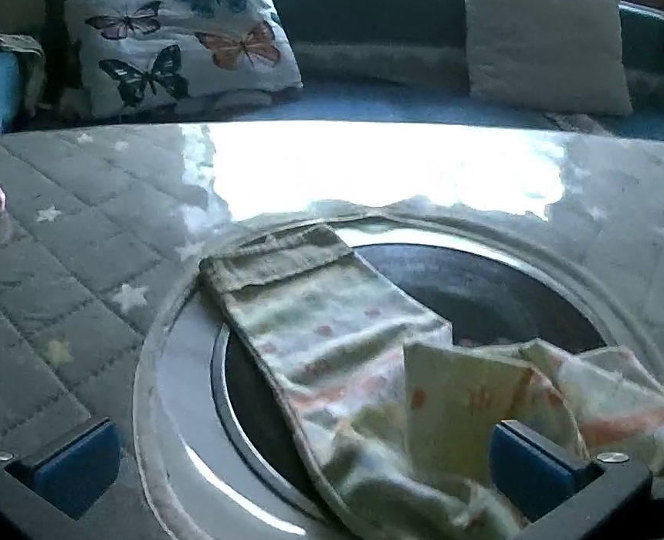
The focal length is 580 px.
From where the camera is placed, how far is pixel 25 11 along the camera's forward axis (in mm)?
1673

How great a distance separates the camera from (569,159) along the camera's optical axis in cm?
55.8

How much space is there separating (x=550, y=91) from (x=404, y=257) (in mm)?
1628

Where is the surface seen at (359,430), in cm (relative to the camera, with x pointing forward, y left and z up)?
(25.3, -1.3, -7.3)

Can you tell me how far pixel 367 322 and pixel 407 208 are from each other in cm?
14.5

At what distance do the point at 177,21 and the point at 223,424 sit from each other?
148.7 cm

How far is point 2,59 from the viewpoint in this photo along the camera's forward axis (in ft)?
4.359

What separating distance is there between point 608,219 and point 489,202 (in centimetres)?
11.0

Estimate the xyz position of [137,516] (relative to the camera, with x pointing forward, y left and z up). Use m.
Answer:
(0.218, 0.082, -0.105)

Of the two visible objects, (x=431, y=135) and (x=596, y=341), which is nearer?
(x=596, y=341)

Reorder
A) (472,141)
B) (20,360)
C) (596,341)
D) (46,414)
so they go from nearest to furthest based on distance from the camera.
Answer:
(46,414) < (20,360) < (596,341) < (472,141)

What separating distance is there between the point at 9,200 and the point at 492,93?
1.642 m

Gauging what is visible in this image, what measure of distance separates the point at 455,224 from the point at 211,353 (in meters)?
0.220

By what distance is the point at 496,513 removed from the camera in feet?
0.642

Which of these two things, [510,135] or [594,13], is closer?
[510,135]

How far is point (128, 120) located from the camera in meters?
1.411

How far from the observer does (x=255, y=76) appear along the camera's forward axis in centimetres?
153.0

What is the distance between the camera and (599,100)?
5.751 ft

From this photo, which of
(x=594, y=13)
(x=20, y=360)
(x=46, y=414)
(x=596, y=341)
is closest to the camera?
(x=46, y=414)

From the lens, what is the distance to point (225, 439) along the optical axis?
0.263m

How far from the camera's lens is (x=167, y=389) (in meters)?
0.282

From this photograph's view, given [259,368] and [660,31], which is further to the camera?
[660,31]

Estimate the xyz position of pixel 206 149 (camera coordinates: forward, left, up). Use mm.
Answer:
(523, 117, 114)
